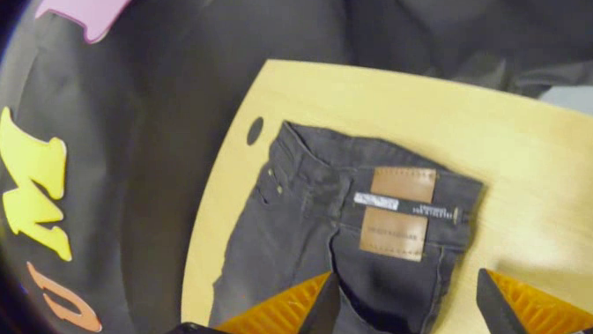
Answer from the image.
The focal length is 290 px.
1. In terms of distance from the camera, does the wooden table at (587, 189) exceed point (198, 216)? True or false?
False
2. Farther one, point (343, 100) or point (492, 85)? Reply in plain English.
Seen from the camera, of point (343, 100) and point (492, 85) the further one is point (492, 85).
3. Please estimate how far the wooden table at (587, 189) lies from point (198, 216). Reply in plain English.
The distance separating the wooden table at (587, 189) and point (198, 216) is roughly 74.6 centimeters.
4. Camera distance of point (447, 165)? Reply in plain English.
The z-distance from the camera to point (447, 165) is 18.9 centimeters.
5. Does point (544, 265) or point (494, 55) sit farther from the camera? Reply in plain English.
In terms of distance to the camera, between point (544, 265) and point (494, 55) the larger belongs to point (494, 55).
